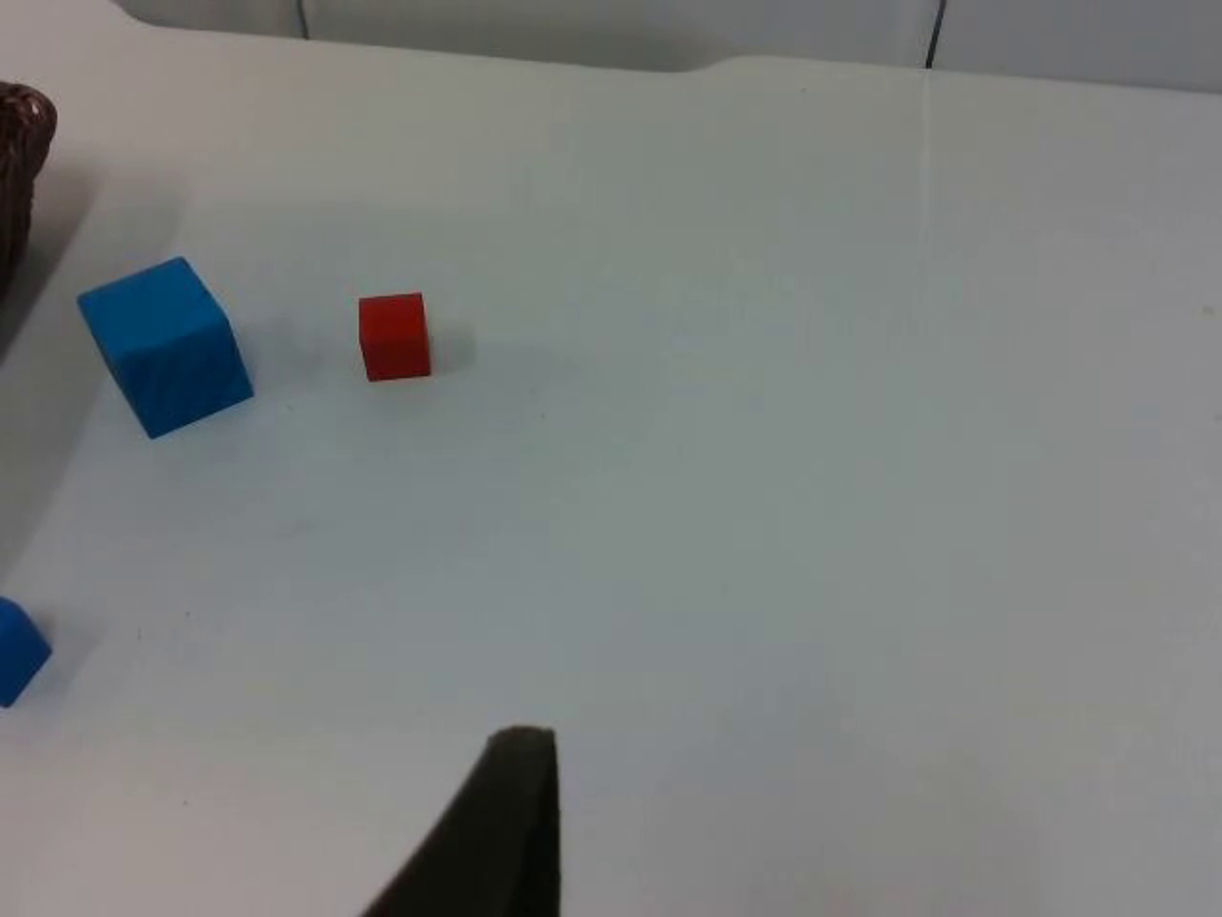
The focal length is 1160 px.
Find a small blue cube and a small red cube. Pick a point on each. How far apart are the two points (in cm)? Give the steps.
Small blue cube: at (163, 335), depth: about 49.3 cm
Small red cube: at (392, 319), depth: about 53.6 cm
Offset in the image plane: about 8.9 cm
Depth offset = 53.6 - 49.3 = 4.3 cm
Straight-line distance = sqrt(offset in the image plane^2 + depth offset^2) = sqrt(8.9^2 + 4.3^2) = 9.9 cm
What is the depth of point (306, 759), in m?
0.42
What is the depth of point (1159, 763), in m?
0.43
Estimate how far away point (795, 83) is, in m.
0.72
